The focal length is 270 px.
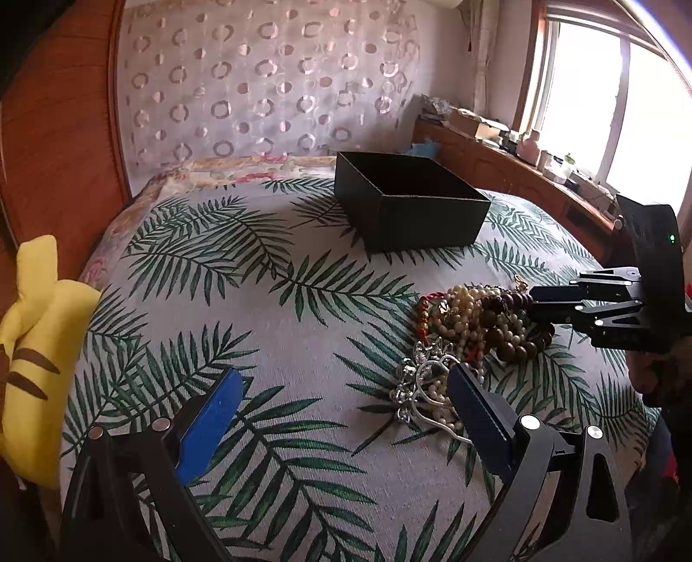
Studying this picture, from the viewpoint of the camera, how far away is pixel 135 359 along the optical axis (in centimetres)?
13.2

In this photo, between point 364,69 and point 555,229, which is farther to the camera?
point 364,69

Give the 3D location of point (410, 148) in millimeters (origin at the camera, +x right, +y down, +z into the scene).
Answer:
(476, -1079, 1720)

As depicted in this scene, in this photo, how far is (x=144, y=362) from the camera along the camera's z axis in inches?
5.21

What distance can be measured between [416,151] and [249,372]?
6.450ft

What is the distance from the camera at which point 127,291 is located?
0.560 feet

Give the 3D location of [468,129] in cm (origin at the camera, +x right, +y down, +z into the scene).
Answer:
(85.4, -114.8, 145.0)

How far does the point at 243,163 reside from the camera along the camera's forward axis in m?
1.18

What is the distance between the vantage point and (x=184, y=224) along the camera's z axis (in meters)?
0.24

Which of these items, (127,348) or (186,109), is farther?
(186,109)

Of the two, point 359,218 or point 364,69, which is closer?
point 359,218

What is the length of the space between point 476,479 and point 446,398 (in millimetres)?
53

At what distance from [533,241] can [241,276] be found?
1.233ft

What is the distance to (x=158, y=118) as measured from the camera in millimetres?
1260

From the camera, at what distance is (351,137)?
1888mm

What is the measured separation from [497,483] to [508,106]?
2.33 m

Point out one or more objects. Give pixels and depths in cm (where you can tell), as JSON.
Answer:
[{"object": "box", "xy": [406, 199], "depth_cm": 20.0}, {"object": "cluttered wooden shelf", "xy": [519, 164], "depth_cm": 115.4}, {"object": "patterned curtain", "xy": [268, 87], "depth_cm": 142.8}, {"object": "yellow plush toy", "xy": [34, 346]}]

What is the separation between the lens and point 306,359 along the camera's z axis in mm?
154
